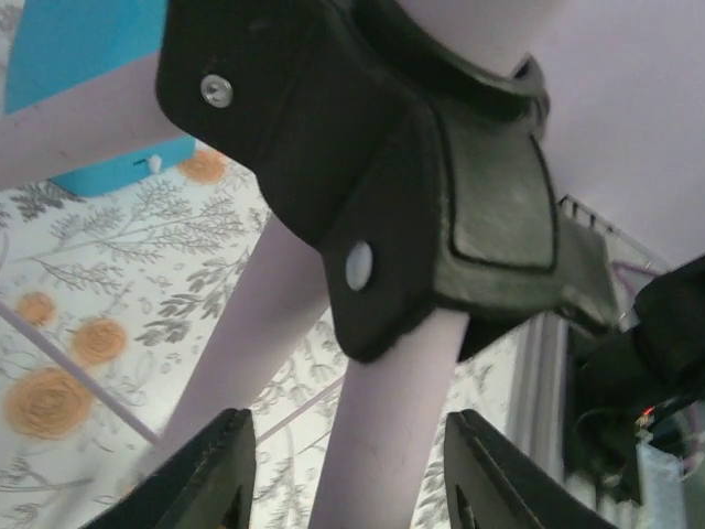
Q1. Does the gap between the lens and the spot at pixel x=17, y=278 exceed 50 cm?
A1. no

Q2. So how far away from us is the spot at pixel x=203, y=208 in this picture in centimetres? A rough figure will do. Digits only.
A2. 36

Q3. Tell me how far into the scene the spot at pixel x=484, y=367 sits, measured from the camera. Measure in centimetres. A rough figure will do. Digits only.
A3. 40

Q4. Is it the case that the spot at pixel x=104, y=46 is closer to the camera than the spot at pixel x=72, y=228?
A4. yes

